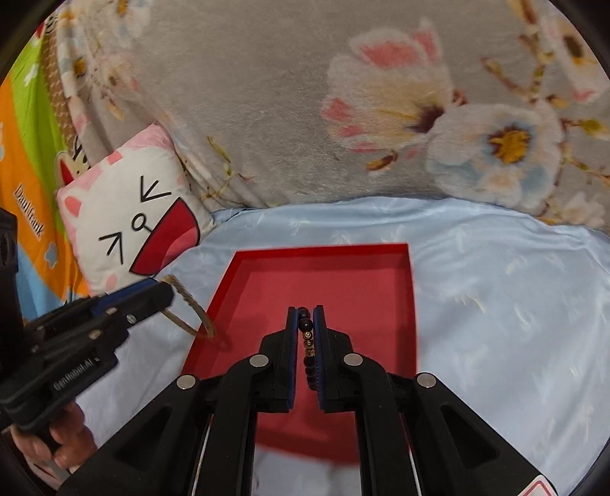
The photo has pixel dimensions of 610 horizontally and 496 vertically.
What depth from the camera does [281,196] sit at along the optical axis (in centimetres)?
45.0

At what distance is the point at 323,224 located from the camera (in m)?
0.391

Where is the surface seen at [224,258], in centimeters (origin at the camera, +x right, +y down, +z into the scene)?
(-14.5, 0.4, 40.2)

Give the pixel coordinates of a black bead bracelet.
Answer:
(305,324)

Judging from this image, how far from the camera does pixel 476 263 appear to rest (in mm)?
246

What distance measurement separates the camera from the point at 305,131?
31.5cm

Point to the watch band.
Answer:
[190, 305]

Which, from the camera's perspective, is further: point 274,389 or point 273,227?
point 273,227

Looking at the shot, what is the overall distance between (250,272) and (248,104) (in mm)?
264

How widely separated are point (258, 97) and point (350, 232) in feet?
0.812

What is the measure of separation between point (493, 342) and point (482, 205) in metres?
0.213

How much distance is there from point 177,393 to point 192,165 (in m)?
0.549

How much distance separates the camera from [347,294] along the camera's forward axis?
29.8 cm

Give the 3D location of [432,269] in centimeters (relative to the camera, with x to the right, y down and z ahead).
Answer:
(16.1, 1.6, 27.3)

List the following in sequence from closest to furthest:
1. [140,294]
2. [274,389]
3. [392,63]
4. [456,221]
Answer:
1. [274,389]
2. [140,294]
3. [392,63]
4. [456,221]

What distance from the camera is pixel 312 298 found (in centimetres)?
31.0

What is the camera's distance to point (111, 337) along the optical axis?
0.084m

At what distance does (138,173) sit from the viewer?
386mm

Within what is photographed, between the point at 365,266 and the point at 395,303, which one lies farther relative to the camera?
the point at 365,266
